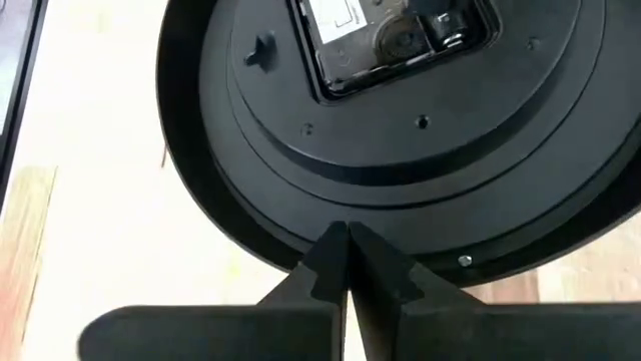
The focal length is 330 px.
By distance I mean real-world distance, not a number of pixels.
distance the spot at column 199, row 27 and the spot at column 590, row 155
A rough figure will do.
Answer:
My estimate is 0.17 m.
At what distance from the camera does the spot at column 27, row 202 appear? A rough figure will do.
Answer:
Depth: 0.22 m.
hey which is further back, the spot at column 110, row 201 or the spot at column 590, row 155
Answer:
The spot at column 110, row 201 is the farther one.
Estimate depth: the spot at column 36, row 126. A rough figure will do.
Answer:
That's 0.23 m.
